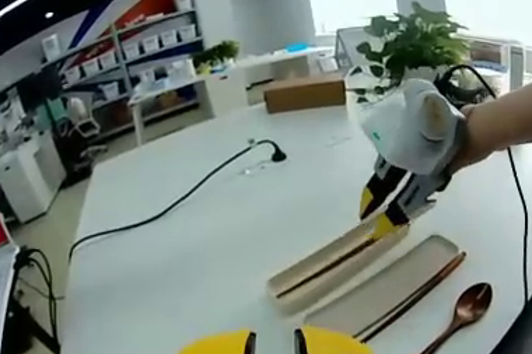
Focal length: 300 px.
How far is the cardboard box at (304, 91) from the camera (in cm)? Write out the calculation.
Physical size ≈ 29.5 cm
Opposite edges: (264, 97), (343, 87)
Apparent size = √((343 − 264)² + (97 − 87)²) = 80 px
Depth = focal length × physical size / apparent size = 300 × 29.5 / 80 = 110.6 cm
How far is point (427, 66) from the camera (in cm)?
89.9
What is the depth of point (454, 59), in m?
0.837
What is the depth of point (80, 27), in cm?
415.5
